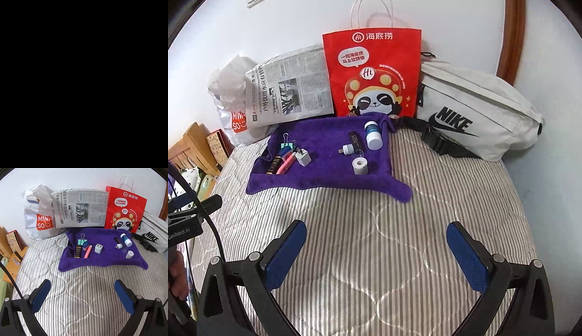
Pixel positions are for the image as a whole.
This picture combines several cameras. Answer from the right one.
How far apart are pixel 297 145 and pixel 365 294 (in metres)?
0.40

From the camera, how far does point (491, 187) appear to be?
31.0cm

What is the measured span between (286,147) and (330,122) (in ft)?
0.47

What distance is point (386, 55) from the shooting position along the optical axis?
325 mm

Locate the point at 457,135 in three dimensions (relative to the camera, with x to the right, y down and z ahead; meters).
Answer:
(0.207, -0.083, 0.370)

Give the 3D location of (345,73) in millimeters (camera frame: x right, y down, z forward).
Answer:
(-75, -240, 364)

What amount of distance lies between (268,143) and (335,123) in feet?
0.68

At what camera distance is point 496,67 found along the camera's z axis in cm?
37.3

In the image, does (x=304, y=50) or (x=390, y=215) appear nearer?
(x=390, y=215)

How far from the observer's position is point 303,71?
35.3 centimetres

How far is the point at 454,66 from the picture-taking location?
300 millimetres

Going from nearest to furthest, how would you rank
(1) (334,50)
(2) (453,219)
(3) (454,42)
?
(2) (453,219)
(1) (334,50)
(3) (454,42)

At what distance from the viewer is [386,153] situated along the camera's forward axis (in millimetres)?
343

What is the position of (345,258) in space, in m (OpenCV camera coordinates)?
(-0.048, 0.148, 0.239)

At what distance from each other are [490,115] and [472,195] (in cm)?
18.3

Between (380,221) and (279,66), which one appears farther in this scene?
(279,66)

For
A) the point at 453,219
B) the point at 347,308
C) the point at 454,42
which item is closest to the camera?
the point at 347,308

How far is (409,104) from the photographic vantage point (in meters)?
0.42

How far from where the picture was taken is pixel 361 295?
7.71 inches

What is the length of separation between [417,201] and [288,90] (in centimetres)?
44.2

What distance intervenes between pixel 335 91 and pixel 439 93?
0.27 metres

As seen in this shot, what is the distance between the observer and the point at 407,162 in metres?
0.37

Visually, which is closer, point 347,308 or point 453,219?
point 347,308
